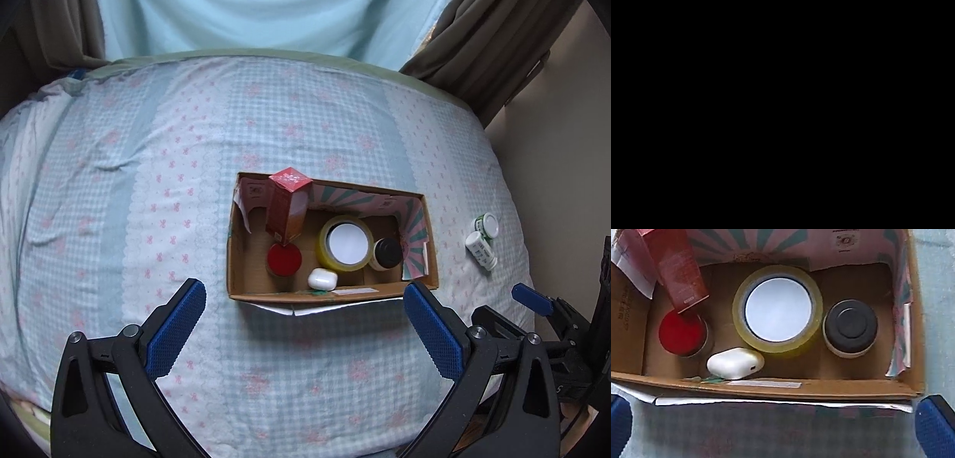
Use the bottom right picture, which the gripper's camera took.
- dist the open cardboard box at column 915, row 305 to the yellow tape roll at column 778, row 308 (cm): 13.9
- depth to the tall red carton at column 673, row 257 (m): 0.313
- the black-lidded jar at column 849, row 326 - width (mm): 53
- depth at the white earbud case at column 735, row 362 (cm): 32.3
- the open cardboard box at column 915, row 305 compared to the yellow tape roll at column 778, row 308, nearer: open cardboard box
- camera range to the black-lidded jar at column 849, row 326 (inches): 12.3
